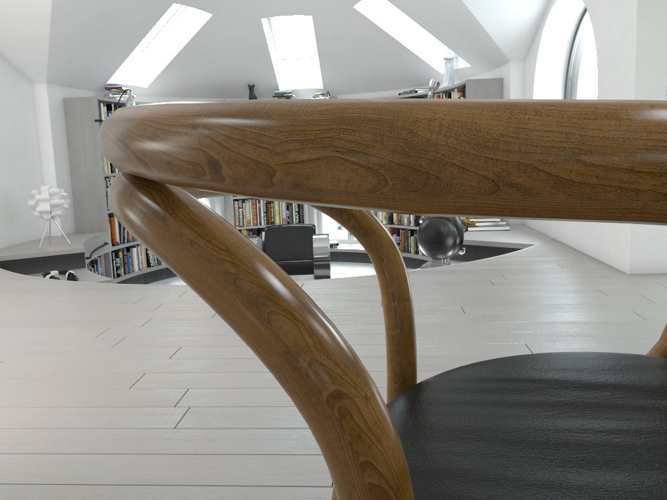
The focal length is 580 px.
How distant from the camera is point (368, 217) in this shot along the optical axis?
1.90 ft

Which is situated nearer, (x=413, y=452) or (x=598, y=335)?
(x=413, y=452)

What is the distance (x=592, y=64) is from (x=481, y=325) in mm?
25262

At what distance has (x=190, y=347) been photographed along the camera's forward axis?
7.13 ft

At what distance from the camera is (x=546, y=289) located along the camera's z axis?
9.39ft

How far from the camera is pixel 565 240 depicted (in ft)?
13.7

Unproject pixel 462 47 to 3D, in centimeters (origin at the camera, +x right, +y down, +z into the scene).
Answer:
(126, -180, 562)

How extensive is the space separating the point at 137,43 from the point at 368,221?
6038 millimetres

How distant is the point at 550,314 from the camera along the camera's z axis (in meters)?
2.44

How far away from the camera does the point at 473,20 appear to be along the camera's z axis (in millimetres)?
4676

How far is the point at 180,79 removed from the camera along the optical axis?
6905mm

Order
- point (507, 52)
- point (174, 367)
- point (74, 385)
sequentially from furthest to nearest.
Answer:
point (507, 52) > point (174, 367) > point (74, 385)

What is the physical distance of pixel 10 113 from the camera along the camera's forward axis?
5152 millimetres

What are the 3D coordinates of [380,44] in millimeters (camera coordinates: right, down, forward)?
(530, -2111, 6476)

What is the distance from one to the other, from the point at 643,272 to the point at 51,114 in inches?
206

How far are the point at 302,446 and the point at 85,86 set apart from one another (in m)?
5.70

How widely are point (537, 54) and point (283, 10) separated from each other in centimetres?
289

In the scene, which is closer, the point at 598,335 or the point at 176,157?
the point at 176,157

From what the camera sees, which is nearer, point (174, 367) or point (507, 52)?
point (174, 367)

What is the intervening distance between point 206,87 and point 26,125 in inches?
94.0

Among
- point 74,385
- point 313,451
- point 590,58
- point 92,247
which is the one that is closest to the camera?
point 313,451

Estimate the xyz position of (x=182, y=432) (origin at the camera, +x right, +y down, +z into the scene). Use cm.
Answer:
(-39, 52, 150)

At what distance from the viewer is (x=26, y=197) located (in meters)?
5.36
